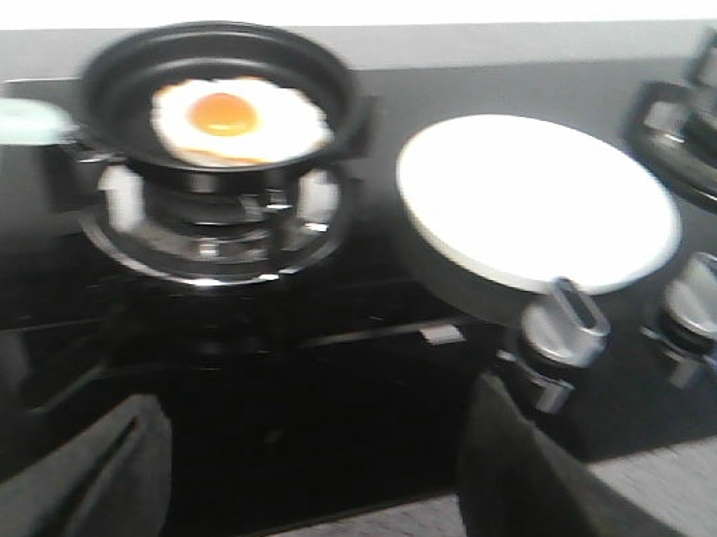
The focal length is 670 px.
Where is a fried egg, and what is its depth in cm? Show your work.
Position in the image: (244, 121)
Edge pixels: (154, 126), (325, 117)
Size in pixels = √((325 − 154)² + (126 − 117)²) = 171 px
Real size ≈ 10.3 cm
Distance = focal length × real size ÷ size in pixels = 670 × 10.3 ÷ 171 = 40.4 cm
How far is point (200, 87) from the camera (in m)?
0.41
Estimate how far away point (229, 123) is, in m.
0.39
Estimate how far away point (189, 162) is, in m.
0.37
